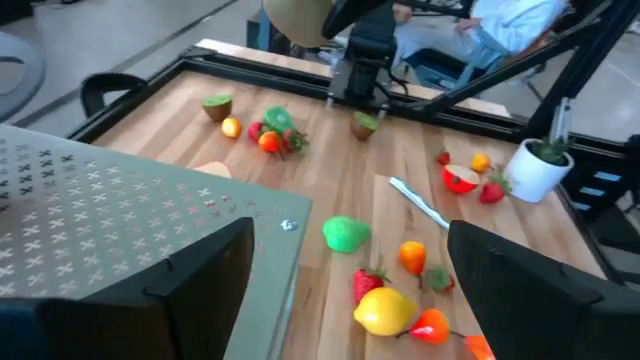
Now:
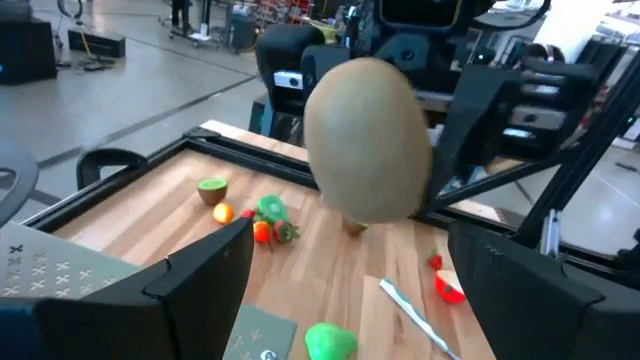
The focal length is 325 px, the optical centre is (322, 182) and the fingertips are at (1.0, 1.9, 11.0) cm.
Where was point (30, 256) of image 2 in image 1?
[59, 159]
